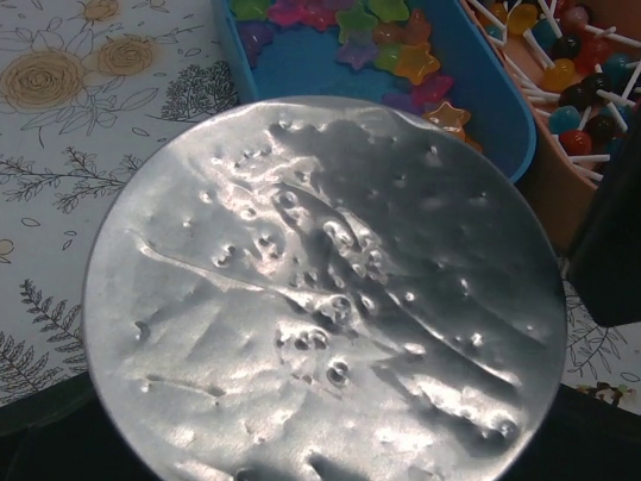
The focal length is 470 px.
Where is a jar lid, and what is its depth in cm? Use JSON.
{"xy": [325, 328], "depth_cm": 7.7}
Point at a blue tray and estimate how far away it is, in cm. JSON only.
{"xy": [296, 66], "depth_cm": 23.2}
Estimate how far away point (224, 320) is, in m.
0.076
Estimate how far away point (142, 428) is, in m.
0.068
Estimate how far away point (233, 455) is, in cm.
6.8
